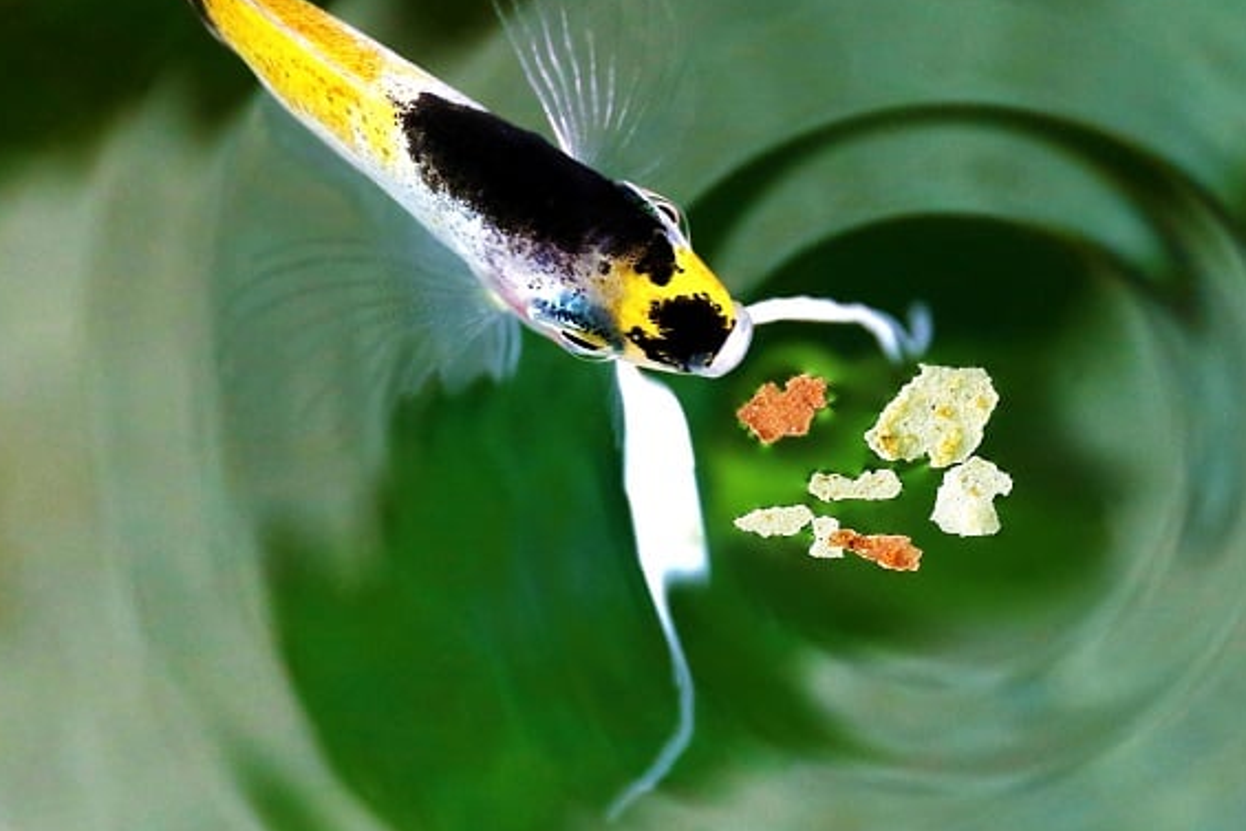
1. Tell me the width of the pale yellow food flake located at (936,415) in the real world. In cm, please. Digits only.
0.8
2. What's the depth of the pale yellow food flake located at (936,415) in this frame, in cm? Digits only.
20.5
